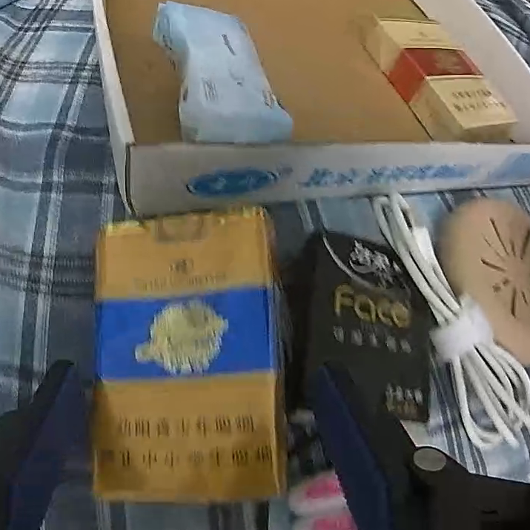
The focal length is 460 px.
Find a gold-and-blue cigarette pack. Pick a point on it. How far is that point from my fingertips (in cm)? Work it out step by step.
Where the fingertips would meet: pixel (198, 369), depth ≈ 13.1 cm
Gold-and-blue cigarette pack: pixel (188, 414), depth ≈ 11.3 cm
Forward = object depth - fingertip depth = 11.3 - 13.1 = -1.8 cm
Right of the fingertips ≈ -0.2 cm
Down from the fingertips ≈ 0.8 cm
Straight-line distance = √(forward² + right² + down²) = √((-1.8)² + (-0.2)² + 0.8²) = 2.0 cm
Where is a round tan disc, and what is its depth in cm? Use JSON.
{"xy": [501, 260], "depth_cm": 16.5}
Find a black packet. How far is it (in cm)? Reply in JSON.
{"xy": [356, 310], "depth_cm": 13.8}
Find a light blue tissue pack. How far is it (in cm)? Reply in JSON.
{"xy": [225, 103], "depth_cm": 15.4}
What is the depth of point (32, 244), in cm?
15.7
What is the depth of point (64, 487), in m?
0.121
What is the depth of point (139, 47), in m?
0.206
